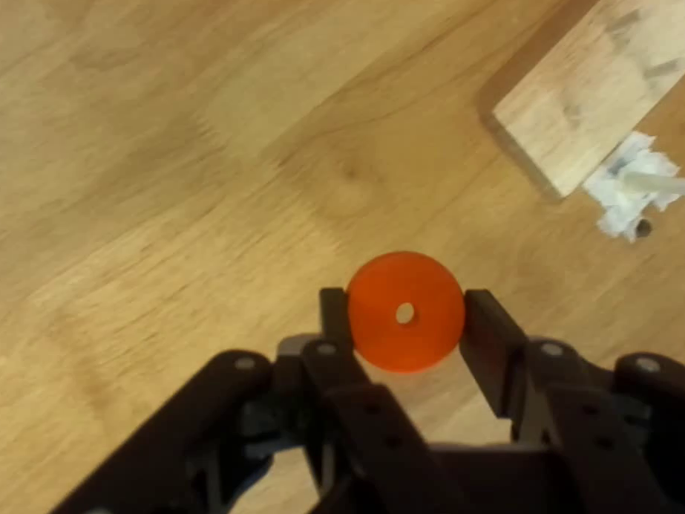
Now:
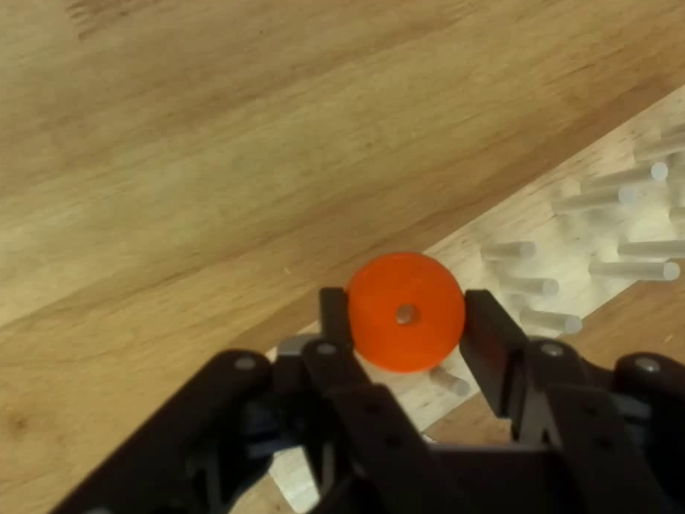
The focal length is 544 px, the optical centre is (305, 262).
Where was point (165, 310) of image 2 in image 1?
[431, 69]
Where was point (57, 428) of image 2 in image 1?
[376, 172]
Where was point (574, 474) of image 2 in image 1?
on the gripper
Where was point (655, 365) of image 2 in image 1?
on the gripper
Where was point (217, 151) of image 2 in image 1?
out of view
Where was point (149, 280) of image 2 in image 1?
[416, 47]
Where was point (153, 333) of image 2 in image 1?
[427, 89]
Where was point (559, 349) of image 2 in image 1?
on the gripper
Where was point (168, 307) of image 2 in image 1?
[434, 66]
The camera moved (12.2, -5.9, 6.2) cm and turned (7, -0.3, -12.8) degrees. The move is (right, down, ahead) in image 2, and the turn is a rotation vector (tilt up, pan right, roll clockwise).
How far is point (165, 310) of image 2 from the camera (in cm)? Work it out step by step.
Same point in image 1: (431, 69)
Lens distortion: small
Without the rotation = (431, 69) rotated by (-7, 0.3, 12.8) degrees = (461, 172)
Disparity in x = 461 - 165 = 296 px
Pixels from centre = 461 - 305 = 156 px
Depth = (focal length * move right - pixels from centre * move ahead) / disparity = (544 * 12.2 - 156 * 6.2) / 296 = (6636.8 - 967.2) / 296 = 5669.6 / 296 = 19.2 cm
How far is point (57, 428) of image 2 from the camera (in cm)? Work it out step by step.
Same point in image 1: (376, 172)
Lens distortion: small
Without the rotation = (376, 172) rotated by (-7, 0.3, 12.8) degrees = (389, 257)
Disparity in x = 389 - 57 = 332 px
Pixels from centre = 389 - 305 = 84 px
Depth = (focal length * move right - pixels from centre * move ahead) / disparity = (544 * 12.2 - 84 * 6.2) / 332 = (6636.8 - 520.8) / 332 = 6116 / 332 = 18.4 cm
